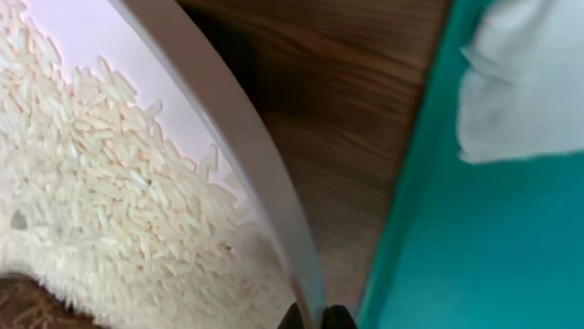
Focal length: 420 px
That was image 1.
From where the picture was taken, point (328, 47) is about 25 cm away.
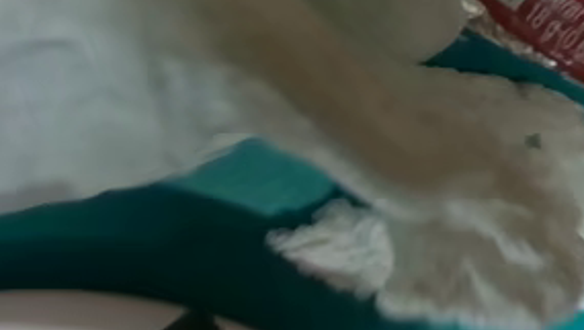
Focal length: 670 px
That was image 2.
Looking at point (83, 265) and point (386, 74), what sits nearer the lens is point (386, 74).
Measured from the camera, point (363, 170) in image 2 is 11 cm away.
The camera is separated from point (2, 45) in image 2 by 11 cm.
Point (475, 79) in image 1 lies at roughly 21 cm from the camera.
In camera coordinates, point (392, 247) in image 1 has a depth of 26 cm.
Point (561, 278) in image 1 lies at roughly 22 cm from the camera.
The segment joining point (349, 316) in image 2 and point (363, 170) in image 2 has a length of 5 cm.
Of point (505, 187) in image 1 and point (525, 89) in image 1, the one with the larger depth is point (505, 187) in image 1.
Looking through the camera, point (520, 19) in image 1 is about 18 cm away.
